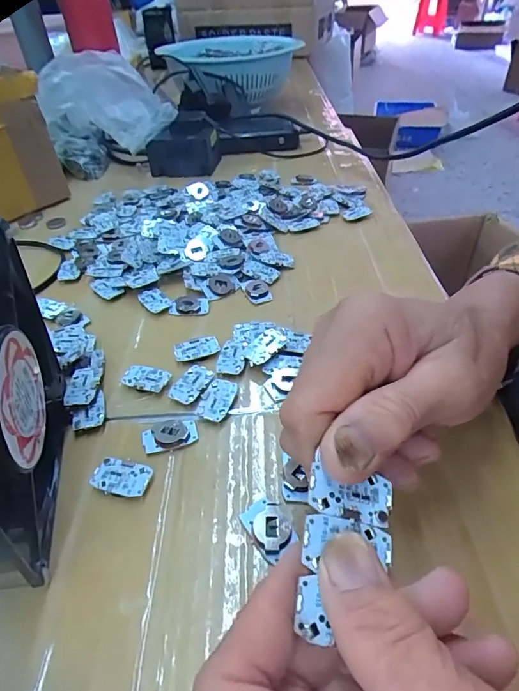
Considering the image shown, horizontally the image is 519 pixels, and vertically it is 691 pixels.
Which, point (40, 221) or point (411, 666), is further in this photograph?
point (40, 221)

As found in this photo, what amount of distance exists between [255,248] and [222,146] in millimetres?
268

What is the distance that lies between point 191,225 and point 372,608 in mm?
345

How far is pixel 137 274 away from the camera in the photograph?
348mm

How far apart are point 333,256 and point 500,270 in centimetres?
14.8

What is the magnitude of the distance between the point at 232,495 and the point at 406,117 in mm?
2852

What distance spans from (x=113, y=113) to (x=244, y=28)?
70.8 cm

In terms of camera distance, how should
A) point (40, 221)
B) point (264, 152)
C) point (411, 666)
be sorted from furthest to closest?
point (264, 152), point (40, 221), point (411, 666)

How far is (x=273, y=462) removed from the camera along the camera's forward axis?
0.752ft

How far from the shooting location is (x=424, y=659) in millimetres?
100

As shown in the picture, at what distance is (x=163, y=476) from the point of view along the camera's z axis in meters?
0.23

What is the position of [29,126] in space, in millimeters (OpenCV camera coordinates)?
(-224, -213, 423)

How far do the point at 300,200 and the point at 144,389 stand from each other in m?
0.27

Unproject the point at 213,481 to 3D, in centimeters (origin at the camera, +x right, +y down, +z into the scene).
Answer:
(-2.4, 7.0, 22.4)

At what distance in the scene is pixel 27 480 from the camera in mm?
191

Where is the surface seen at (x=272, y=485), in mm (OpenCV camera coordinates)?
(7, 70, 219)

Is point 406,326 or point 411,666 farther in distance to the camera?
point 406,326

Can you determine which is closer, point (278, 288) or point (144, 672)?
point (144, 672)

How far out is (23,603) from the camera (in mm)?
186

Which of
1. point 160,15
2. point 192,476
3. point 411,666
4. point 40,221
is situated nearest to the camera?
point 411,666

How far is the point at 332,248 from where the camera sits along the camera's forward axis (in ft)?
1.27

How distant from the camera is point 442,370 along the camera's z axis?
0.16m

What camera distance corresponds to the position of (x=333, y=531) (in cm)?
14.3
